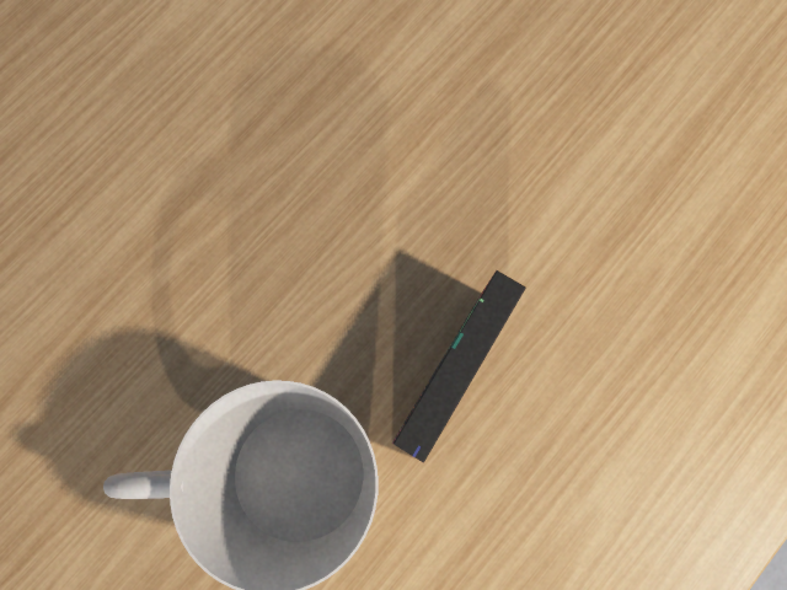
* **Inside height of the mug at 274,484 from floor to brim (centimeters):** 8.3
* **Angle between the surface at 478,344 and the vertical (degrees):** 90
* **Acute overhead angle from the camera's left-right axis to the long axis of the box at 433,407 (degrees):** 59
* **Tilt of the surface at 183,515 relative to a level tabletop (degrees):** 88
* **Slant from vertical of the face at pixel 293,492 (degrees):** 90
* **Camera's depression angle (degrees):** 78
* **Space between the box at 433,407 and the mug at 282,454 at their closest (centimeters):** 1.0
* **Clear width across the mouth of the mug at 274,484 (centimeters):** 8.3
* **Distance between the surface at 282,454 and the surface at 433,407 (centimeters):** 9.6
